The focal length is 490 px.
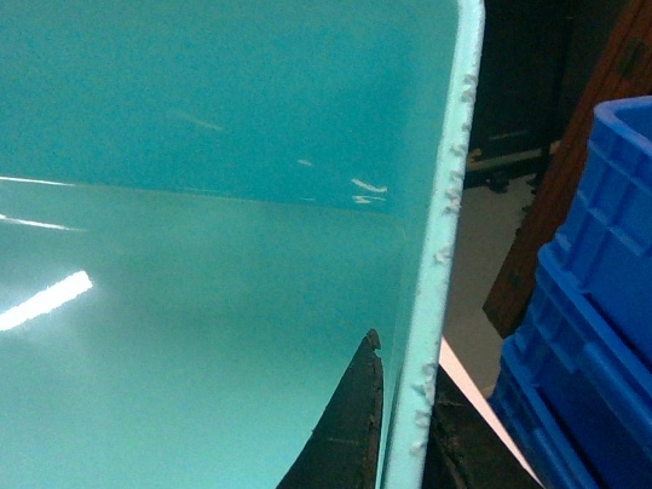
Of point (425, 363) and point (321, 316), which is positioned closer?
point (425, 363)

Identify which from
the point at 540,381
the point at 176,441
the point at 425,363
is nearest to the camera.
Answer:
the point at 425,363

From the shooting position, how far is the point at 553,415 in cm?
55.5

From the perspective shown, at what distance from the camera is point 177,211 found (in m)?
0.183

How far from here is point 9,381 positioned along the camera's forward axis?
0.174m

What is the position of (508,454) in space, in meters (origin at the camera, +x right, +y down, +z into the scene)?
(0.026, 0.030, 0.069)

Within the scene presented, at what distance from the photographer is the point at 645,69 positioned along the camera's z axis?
0.719 m

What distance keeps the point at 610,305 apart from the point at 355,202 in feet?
1.247

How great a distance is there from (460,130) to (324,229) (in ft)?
0.341

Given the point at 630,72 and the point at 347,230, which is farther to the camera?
the point at 630,72

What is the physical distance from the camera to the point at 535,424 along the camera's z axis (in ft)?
1.896

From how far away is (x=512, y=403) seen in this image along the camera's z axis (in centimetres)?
62.3

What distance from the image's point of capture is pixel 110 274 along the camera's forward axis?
176 mm

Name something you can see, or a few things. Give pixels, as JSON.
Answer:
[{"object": "blue crates", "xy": [633, 344]}]

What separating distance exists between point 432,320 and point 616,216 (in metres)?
0.412

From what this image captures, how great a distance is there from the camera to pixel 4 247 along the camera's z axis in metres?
0.183

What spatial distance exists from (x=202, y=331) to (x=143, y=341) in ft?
0.070

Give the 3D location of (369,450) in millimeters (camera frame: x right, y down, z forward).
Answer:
(6, 30, 69)
